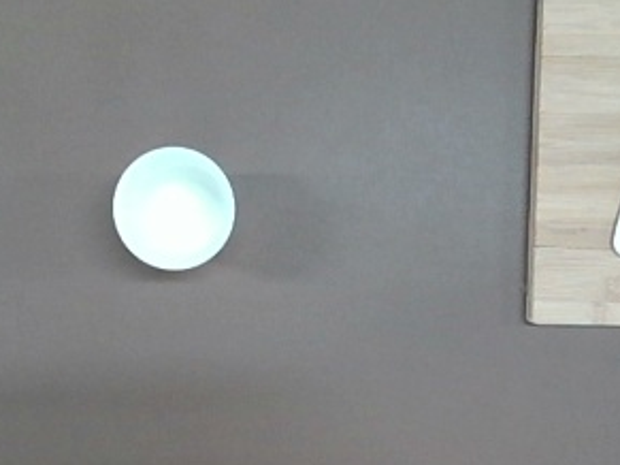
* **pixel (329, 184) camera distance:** 603 millimetres.
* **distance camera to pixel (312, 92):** 606 millimetres.
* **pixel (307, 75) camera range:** 607 millimetres.
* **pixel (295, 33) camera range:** 608 millimetres.
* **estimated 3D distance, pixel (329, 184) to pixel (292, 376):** 141 millimetres.
